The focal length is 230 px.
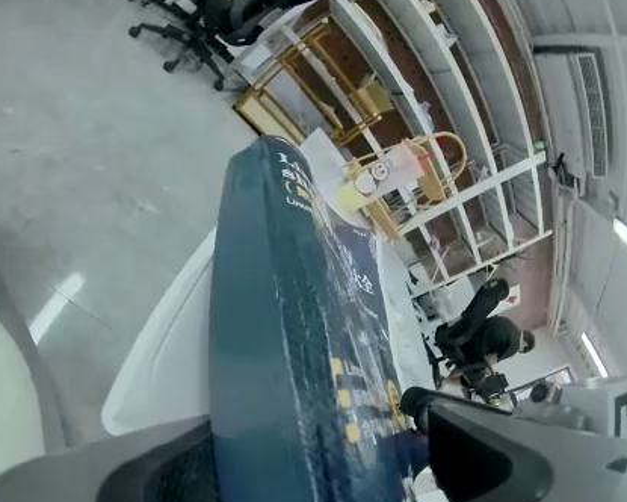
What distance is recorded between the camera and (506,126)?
1.585 meters

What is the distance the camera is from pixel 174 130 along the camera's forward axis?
928mm

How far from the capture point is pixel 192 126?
103.1 centimetres

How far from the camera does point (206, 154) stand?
37.50 inches

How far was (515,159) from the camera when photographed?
5.521ft

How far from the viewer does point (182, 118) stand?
1.019m

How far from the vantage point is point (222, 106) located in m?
1.346

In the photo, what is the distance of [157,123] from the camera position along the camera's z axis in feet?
2.930

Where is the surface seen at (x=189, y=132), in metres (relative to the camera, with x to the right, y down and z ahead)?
(-0.574, -0.567, 0.985)

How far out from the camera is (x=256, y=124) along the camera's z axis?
145.4 centimetres
